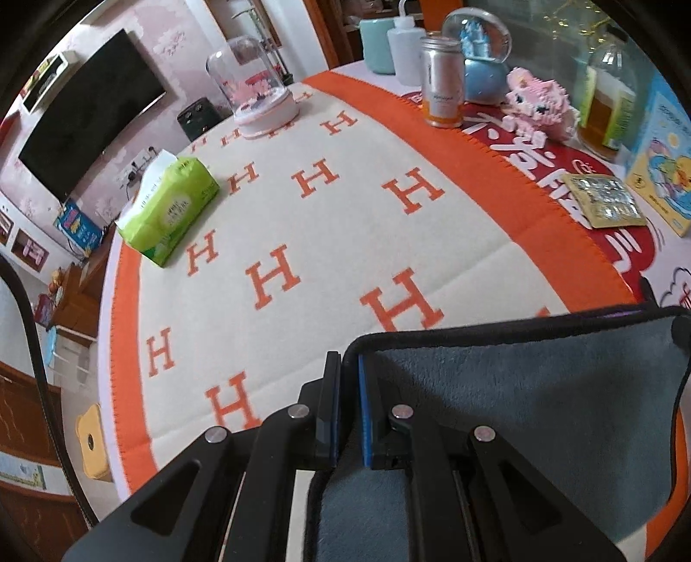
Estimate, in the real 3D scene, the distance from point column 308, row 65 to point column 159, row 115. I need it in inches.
39.1
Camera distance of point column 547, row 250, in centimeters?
16.2
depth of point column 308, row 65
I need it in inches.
46.0
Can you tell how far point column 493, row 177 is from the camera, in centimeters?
20.4
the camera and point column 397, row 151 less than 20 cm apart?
No.
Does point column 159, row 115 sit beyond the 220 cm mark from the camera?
No.
